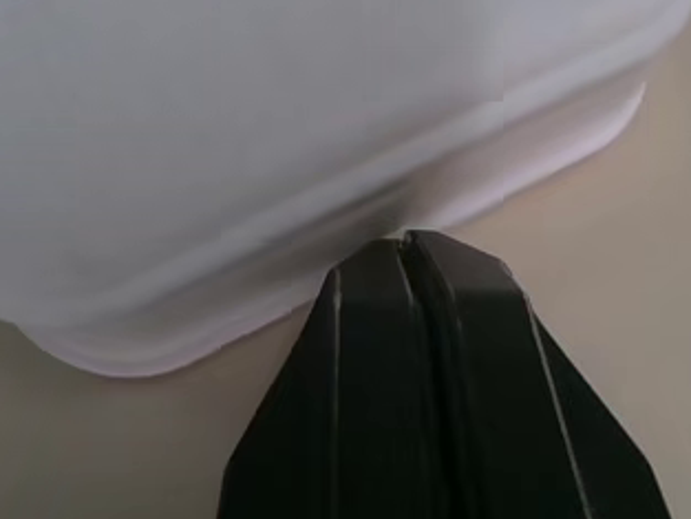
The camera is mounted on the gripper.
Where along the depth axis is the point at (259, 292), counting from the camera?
9 centimetres

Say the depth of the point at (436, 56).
9 centimetres

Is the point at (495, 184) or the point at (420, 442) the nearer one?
The point at (420, 442)

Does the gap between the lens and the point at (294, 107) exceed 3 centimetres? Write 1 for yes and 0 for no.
1

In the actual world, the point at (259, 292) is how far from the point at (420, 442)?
3 centimetres

